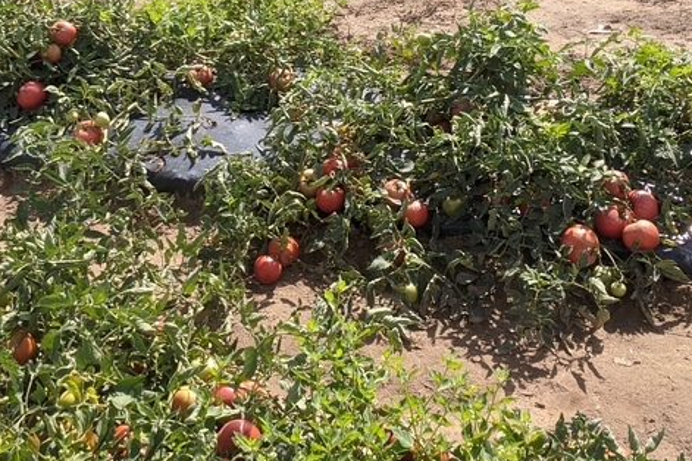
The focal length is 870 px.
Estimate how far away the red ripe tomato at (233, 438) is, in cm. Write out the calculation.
Edges: (217, 454), (255, 424)
Physical size ≈ 11.4 cm
Size in pixels = √((255 - 217)² + (454 - 424)²) = 48 px
Distance = focal length · physical size / size in pixels = 870 · 11.4 / 48 = 206.6 cm
